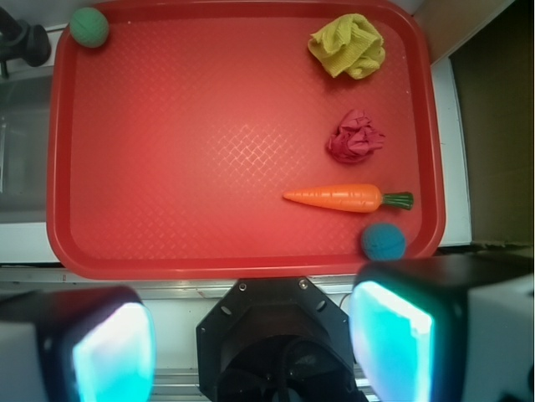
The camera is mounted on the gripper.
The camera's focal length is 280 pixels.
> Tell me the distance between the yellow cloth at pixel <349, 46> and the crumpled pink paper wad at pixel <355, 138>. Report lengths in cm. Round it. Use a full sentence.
Measured point to point, the yellow cloth at pixel <349, 46> and the crumpled pink paper wad at pixel <355, 138> are 9 centimetres apart.
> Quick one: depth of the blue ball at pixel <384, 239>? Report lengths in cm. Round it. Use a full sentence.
From the lens, the blue ball at pixel <384, 239> is about 25 centimetres away.
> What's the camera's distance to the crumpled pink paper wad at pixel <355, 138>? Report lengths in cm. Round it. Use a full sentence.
The scene depth at the crumpled pink paper wad at pixel <355, 138> is 26 centimetres.
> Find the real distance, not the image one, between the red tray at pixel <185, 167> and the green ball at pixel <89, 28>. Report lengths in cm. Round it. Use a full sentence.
The Euclidean distance from the red tray at pixel <185, 167> to the green ball at pixel <89, 28> measures 18 centimetres.
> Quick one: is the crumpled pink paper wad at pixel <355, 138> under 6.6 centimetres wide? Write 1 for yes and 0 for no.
1
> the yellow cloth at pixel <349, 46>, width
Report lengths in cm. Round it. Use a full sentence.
In reality, the yellow cloth at pixel <349, 46> is 6 centimetres wide.
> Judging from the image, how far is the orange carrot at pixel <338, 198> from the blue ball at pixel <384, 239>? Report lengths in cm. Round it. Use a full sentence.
As the crow flies, the orange carrot at pixel <338, 198> to the blue ball at pixel <384, 239> is 6 centimetres.
